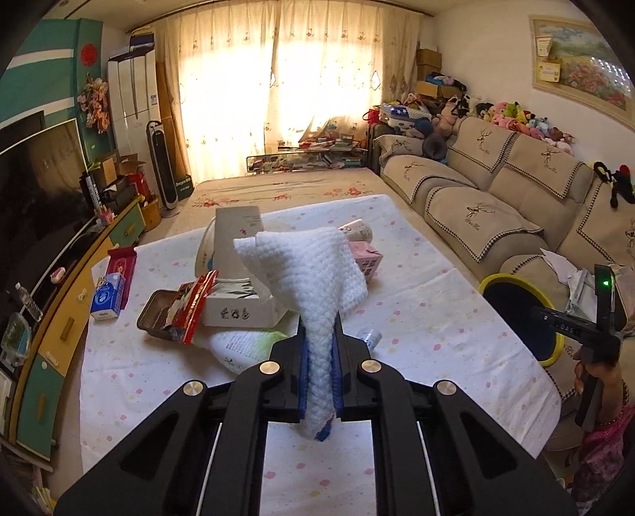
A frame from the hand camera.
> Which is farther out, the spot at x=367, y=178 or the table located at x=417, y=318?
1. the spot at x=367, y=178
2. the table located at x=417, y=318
1
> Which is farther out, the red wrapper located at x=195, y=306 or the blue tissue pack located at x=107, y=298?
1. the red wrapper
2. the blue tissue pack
2
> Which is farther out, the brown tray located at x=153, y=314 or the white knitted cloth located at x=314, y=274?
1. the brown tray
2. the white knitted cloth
1
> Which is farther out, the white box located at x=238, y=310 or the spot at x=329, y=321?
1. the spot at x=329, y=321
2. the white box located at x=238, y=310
2
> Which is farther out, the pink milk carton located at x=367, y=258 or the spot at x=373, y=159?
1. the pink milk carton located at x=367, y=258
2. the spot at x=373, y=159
2
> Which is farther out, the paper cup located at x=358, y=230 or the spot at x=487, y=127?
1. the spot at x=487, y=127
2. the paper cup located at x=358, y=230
1
